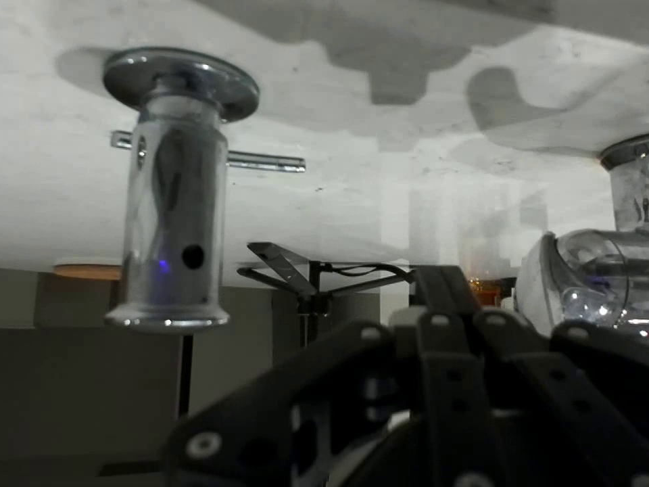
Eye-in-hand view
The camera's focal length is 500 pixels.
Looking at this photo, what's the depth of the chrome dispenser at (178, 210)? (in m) 0.151 meters
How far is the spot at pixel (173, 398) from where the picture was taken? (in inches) 187.2 inches
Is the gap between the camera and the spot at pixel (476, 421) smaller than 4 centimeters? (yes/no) no
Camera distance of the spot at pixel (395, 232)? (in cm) 44.9 centimeters
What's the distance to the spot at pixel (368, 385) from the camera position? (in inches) 4.7 inches
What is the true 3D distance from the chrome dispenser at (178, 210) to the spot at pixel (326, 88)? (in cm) 6.4 centimeters
